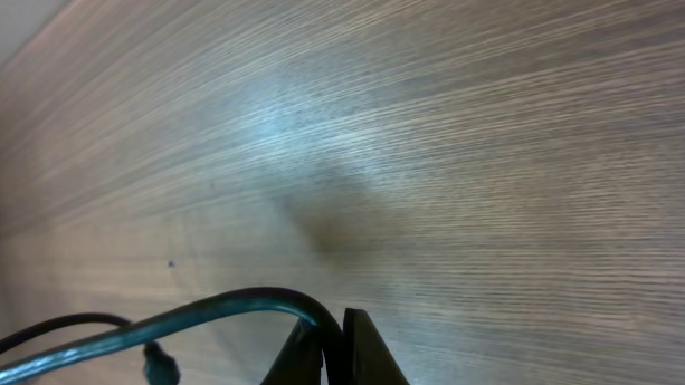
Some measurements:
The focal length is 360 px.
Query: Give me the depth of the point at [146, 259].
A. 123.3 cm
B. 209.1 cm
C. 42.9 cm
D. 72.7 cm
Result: C
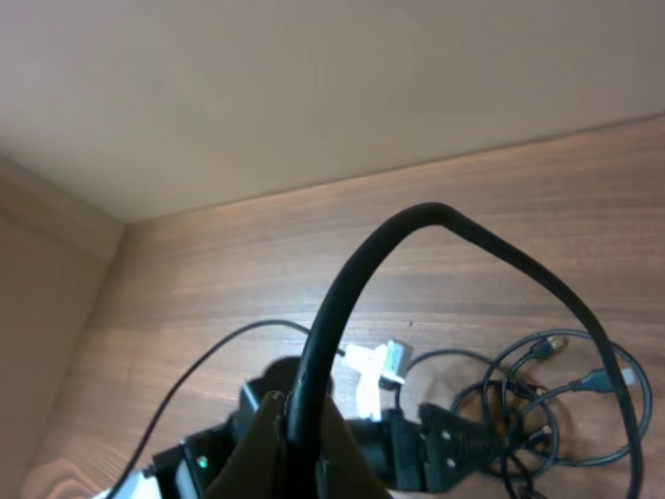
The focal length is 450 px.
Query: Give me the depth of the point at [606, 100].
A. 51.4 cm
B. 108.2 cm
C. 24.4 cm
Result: A
